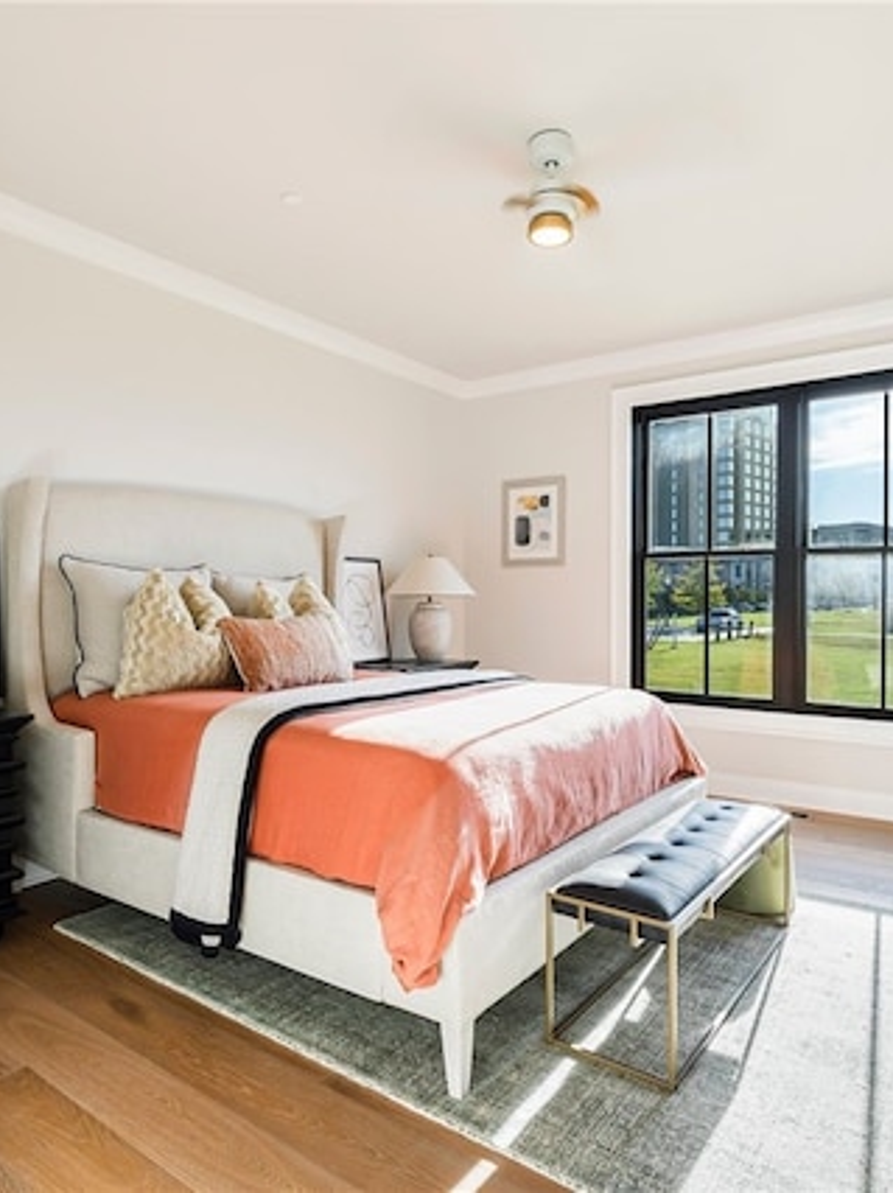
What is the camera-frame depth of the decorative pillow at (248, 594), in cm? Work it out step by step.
Opposite edges: (210, 575), (297, 581)
True size across the view ≈ 38.6 cm
Size in the image = √((297 - 210)² + (581 - 575)²) = 87 px
Focal length ≈ 770 px
Distance = focal length × true size / size in the image = 770 × 38.6 / 87 = 341.6 cm
